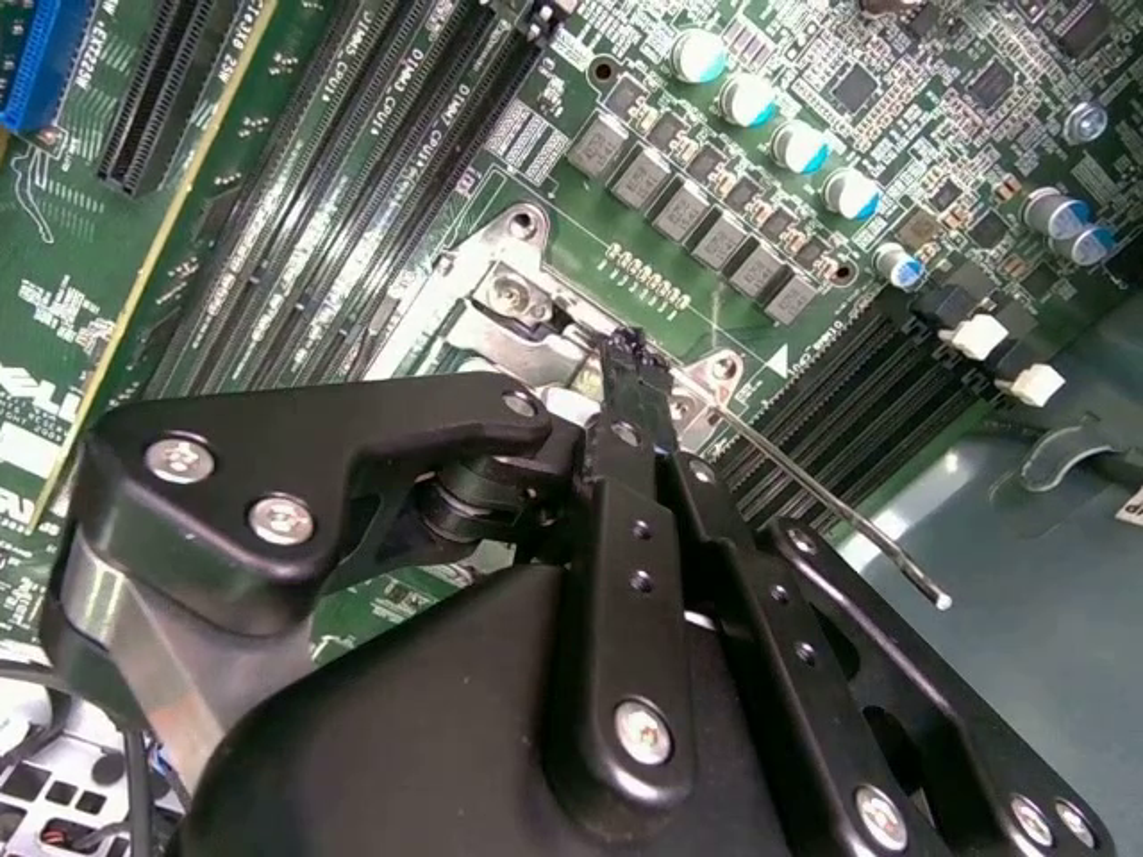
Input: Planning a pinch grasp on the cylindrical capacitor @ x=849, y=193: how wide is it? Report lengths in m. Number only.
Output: 0.011
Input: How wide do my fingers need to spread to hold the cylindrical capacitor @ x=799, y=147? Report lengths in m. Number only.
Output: 0.010
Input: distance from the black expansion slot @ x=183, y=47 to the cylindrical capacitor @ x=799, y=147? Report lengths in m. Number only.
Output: 0.111
